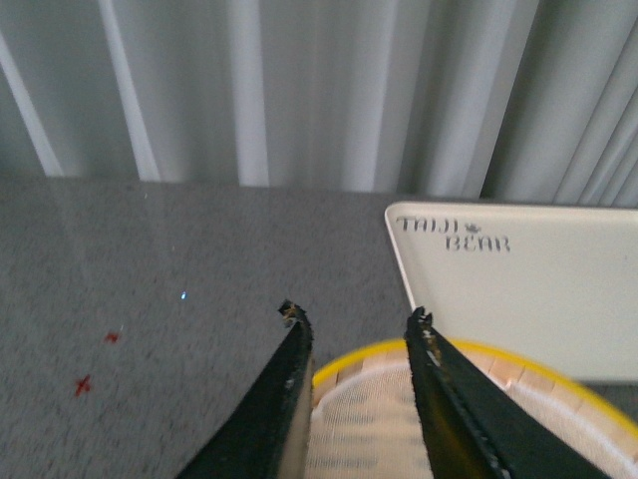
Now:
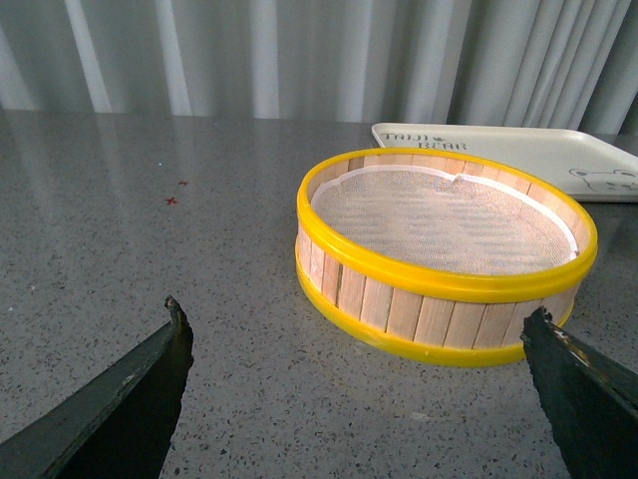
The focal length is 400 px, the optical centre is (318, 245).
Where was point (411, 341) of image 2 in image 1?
out of view
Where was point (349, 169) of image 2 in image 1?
[338, 380]
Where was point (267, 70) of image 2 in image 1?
[251, 133]
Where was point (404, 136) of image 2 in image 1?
[427, 223]
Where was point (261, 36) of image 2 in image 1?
[242, 93]
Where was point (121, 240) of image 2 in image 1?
out of view
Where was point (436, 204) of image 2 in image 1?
hidden
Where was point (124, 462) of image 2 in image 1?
on the gripper
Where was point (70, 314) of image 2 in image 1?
out of view
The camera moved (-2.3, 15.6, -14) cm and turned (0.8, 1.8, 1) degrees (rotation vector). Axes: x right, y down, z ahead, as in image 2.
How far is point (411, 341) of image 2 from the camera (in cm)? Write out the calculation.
In image 1: out of view, so can't triangulate
Estimated depth ≈ 24.1 cm
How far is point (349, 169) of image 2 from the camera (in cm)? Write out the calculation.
In image 1: (338, 380)
Lens distortion: small
With the camera's turn undone = (338, 380) rotated by (-0.8, -1.8, -1) degrees = (328, 386)
Disparity in y = 386 - 169 = 217 px
Pixels from centre = 386 - 245 = 141 px
Depth = (focal length · move down - pixels from centre · move ahead) / disparity = (400 · 15.6 - 141 · (-14)) / 217 = (6240 - (-1974)) / 217 = 8214 / 217 = 37.9 cm
